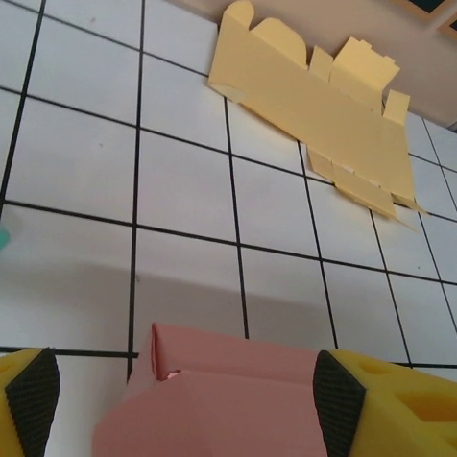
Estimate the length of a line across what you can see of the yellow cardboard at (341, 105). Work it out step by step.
Physical size: about 32.2 cm
Edges: (223, 14), (407, 156)
Size in the image = sqrt((407 - 223)^2 + (156 - 14)^2) = 232 px
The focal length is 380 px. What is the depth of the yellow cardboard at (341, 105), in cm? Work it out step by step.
Depth = focal length * physical size / size in the image = 380 * 32.2 / 232 = 52.7 cm
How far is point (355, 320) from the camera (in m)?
0.374
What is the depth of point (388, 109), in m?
0.565
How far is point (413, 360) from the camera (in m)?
0.388
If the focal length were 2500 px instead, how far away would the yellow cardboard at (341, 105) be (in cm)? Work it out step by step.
Depth = focal length * physical size / size in the image = 2500 * 32.2 / 232 = 347.0 cm
